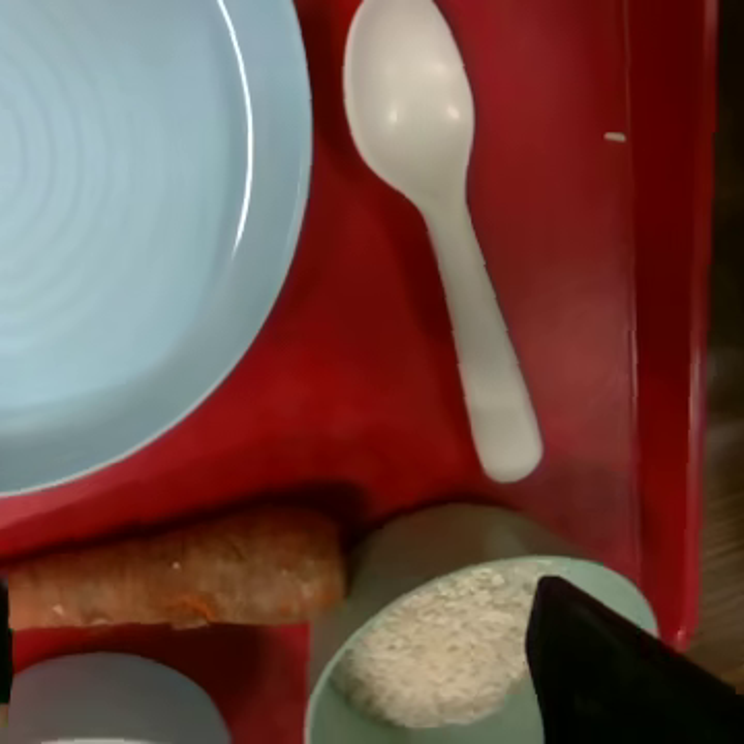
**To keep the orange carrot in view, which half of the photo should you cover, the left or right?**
Right

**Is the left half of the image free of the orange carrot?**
No

